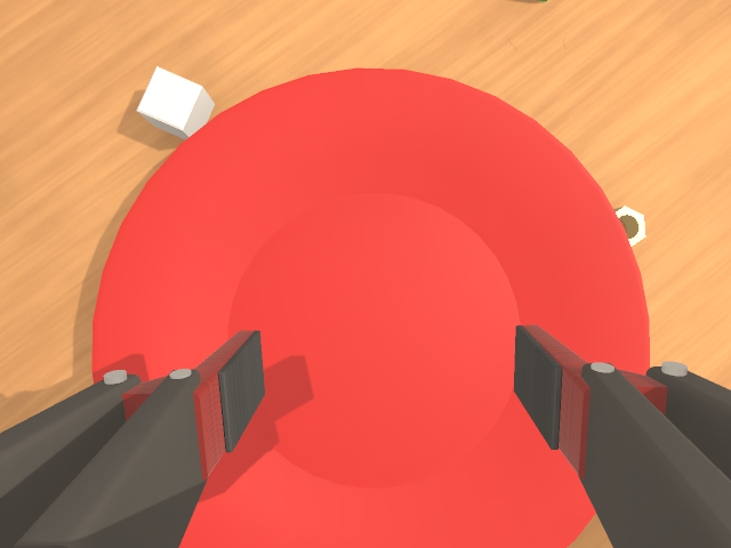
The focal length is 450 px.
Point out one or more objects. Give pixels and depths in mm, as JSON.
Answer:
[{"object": "nut", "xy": [632, 224], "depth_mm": 240}, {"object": "block", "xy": [175, 104], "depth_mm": 211}, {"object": "plate", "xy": [376, 309], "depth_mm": 233}]

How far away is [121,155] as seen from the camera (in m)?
0.232

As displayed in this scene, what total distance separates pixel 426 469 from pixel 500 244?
0.122 meters

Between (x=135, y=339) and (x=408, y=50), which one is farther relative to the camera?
(x=408, y=50)

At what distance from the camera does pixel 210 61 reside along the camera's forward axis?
0.773ft

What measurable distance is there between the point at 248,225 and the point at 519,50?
0.172 m

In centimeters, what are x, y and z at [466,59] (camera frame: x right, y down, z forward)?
(5.4, -11.5, 24.3)

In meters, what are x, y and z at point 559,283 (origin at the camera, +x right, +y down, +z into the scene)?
(0.099, 0.005, 0.231)

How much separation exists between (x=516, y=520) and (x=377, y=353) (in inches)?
4.13

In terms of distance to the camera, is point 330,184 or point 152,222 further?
point 330,184

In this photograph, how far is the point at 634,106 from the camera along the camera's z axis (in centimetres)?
24.7

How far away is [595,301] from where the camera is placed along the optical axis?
226 mm

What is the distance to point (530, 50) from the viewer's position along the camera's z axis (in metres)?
0.245

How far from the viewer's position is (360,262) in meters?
0.233

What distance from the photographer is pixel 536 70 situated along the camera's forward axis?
24.5 centimetres

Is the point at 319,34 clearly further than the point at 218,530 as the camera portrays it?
Yes

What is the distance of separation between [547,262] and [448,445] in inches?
4.22

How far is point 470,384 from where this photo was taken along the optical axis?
0.235 metres
